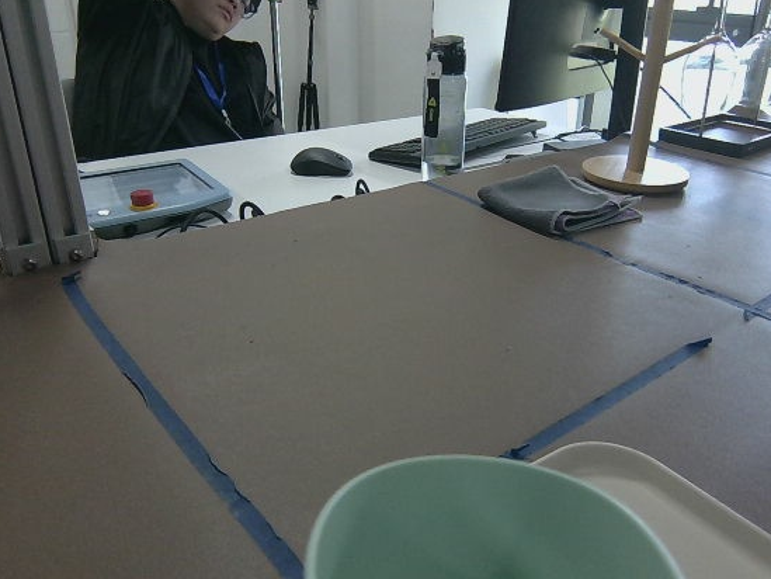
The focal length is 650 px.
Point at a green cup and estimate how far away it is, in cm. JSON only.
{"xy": [440, 538], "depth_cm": 18.2}
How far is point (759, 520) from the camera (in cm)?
30.0
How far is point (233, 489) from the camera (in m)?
0.310
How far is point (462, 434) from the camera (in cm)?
35.1
